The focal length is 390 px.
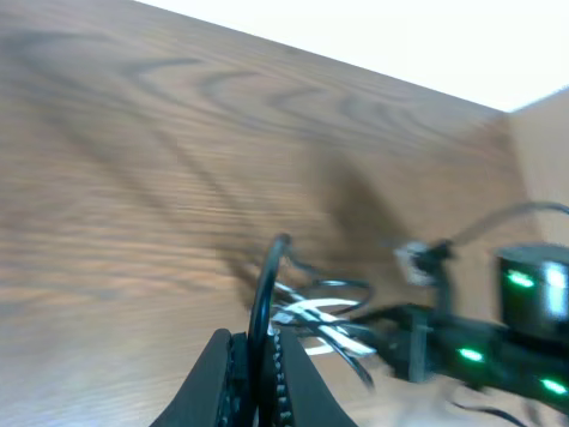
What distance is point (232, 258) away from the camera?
17.38 inches

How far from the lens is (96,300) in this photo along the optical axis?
34.7 centimetres

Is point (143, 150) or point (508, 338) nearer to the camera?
point (508, 338)

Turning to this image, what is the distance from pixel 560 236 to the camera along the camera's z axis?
2.884ft

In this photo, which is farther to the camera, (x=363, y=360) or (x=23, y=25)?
(x=363, y=360)

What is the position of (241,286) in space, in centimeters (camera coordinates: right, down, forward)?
(-4.9, 8.2, 43.9)

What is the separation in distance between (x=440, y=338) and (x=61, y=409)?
1.097 ft

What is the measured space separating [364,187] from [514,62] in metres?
0.423

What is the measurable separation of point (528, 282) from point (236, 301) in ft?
0.895

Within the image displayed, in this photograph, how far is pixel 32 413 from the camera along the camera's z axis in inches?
11.76

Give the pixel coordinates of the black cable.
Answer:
(265, 286)

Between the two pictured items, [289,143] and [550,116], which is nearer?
[289,143]

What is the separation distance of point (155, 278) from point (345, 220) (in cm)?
28.6

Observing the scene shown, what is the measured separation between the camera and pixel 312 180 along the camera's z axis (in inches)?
21.45

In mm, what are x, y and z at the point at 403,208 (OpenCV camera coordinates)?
(191, -9, 647)

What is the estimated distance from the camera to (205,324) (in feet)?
1.321

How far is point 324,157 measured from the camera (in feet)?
1.872

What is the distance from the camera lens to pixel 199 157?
0.449 metres
